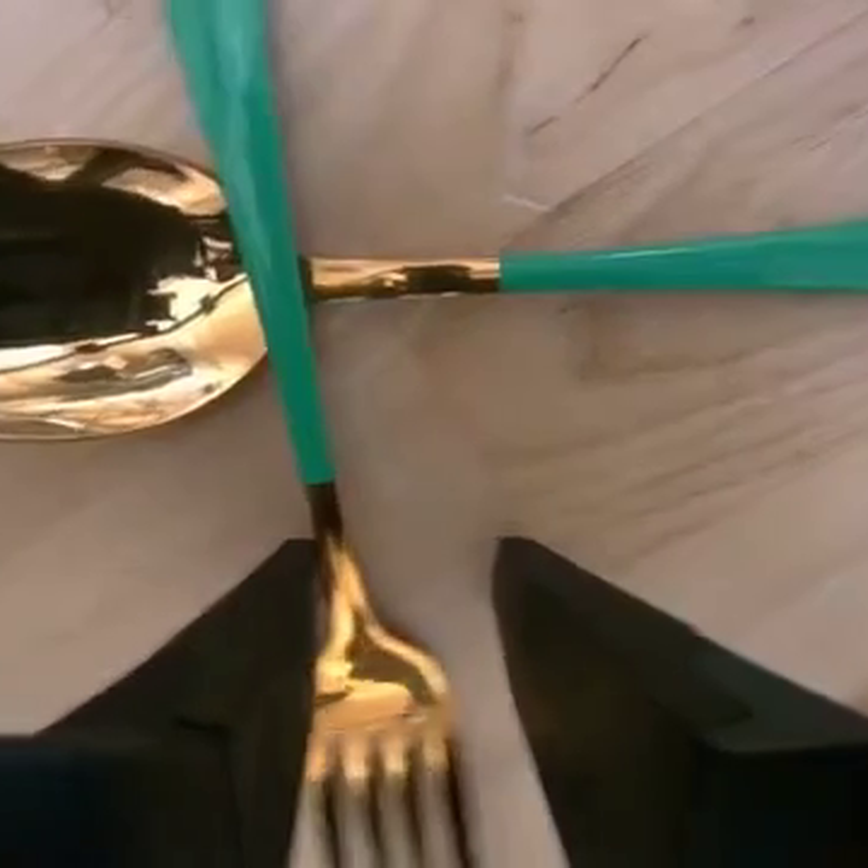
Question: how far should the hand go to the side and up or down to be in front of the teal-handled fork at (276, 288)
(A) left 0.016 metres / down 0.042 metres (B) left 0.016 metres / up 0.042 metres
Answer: (B)

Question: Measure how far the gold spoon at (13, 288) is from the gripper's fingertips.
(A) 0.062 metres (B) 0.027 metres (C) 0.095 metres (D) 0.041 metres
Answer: (A)

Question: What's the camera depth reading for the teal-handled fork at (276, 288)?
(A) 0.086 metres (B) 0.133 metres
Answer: (A)

